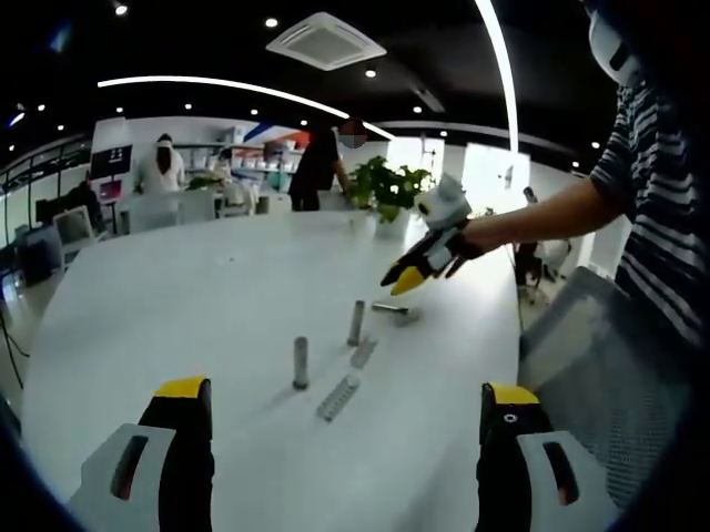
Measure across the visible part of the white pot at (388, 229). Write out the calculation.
Real size: about 12.3 cm
Edge pixels: (377, 222), (407, 224)
Apparent size = sqrt((407 - 377)^2 + (224 - 222)^2) = 30 px
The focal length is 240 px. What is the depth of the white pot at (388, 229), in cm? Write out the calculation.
Depth = focal length * real size / apparent size = 240 * 12.3 / 30 = 98.4 cm
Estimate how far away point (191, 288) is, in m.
0.352
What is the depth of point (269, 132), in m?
4.249
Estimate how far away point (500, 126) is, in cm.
315.0
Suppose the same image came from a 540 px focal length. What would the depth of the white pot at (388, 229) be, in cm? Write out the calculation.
Depth = focal length * real size / apparent size = 540 * 12.3 / 30 = 221.4 cm
